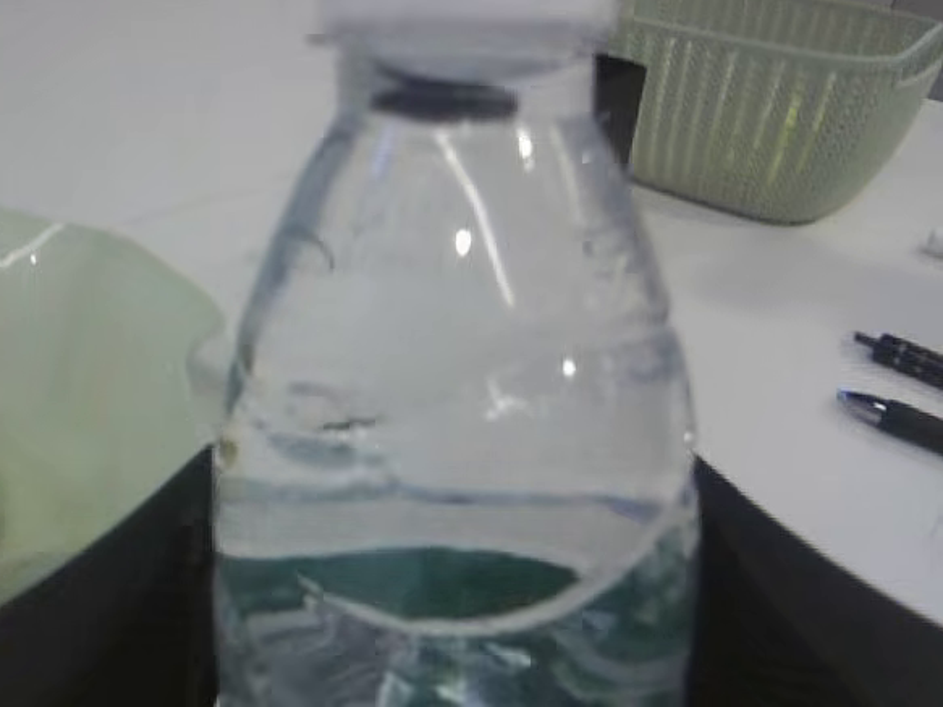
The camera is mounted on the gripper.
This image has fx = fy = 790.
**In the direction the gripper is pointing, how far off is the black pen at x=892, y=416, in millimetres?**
156 millimetres.

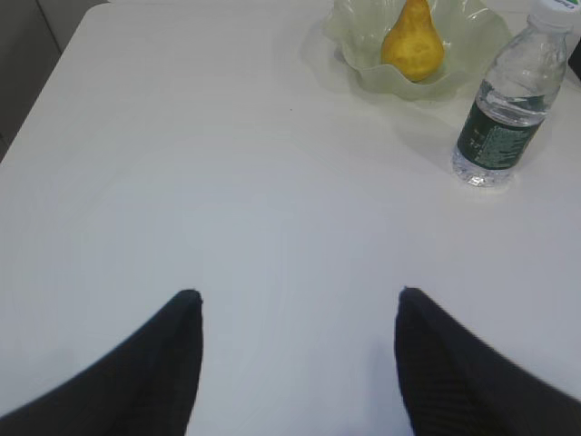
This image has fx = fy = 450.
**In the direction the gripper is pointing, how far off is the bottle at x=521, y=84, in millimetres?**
271 millimetres.

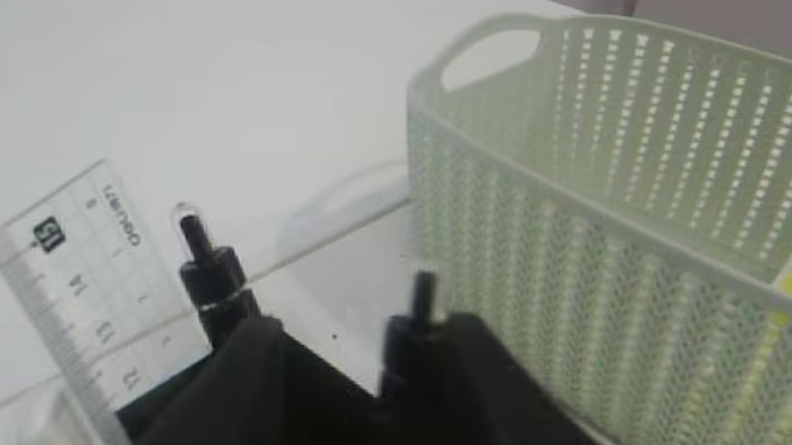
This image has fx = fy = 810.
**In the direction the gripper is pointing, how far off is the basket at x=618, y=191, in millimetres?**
258 millimetres.

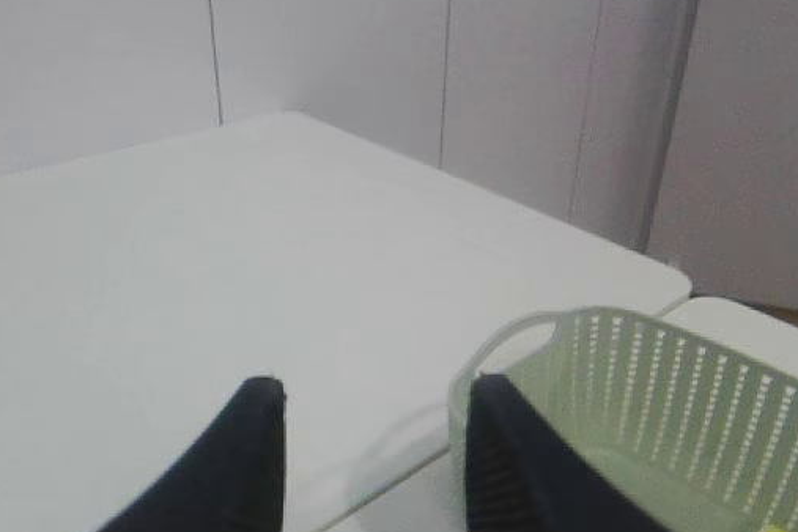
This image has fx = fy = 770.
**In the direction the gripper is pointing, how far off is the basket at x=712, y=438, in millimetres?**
250 millimetres.

